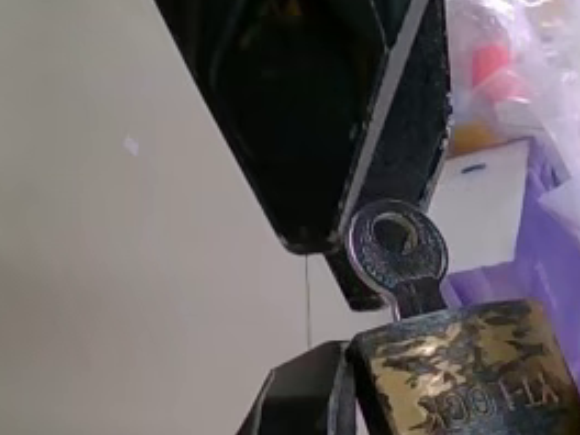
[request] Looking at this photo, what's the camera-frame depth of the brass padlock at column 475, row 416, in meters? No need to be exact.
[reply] 0.09 meters
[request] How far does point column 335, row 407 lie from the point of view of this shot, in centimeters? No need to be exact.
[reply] 8 centimeters
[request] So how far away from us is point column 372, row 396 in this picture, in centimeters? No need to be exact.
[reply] 9 centimeters
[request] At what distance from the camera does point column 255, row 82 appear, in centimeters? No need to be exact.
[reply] 9 centimeters
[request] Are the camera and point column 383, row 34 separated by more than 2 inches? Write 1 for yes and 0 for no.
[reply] 1
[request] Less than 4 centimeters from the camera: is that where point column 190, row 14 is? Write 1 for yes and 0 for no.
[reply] 0
